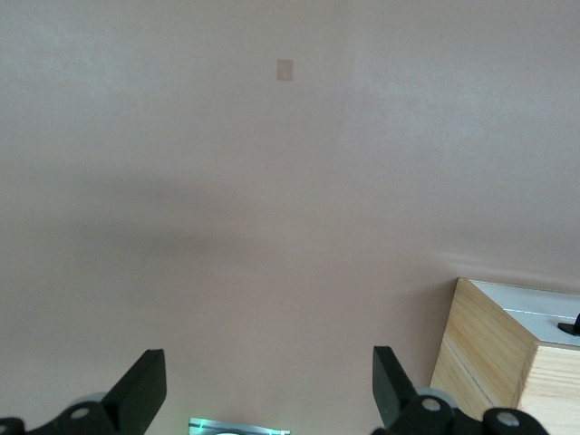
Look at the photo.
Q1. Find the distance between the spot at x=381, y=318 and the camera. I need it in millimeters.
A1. 615

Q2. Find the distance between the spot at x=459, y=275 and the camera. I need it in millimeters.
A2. 593

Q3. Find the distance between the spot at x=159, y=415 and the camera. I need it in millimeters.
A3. 670

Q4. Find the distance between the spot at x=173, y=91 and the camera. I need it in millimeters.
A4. 530

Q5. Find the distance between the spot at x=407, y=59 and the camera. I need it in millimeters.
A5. 513

